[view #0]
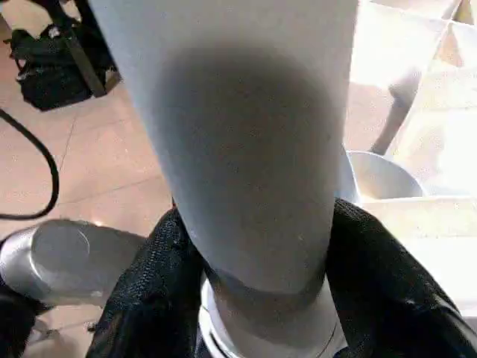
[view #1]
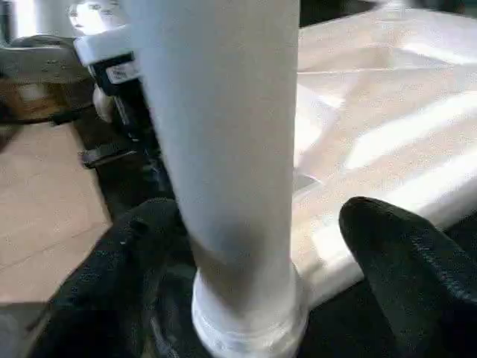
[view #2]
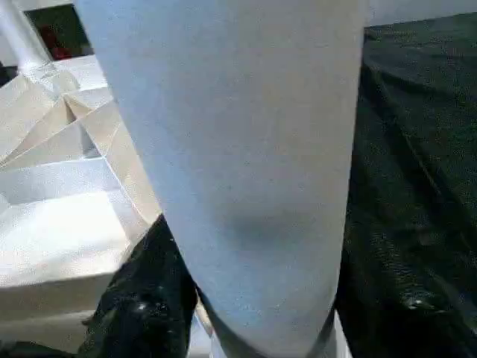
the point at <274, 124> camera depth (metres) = 0.047
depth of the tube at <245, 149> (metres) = 0.048
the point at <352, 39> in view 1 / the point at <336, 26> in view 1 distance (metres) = 0.031
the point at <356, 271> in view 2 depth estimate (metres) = 0.073
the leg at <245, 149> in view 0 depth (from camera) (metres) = 0.052
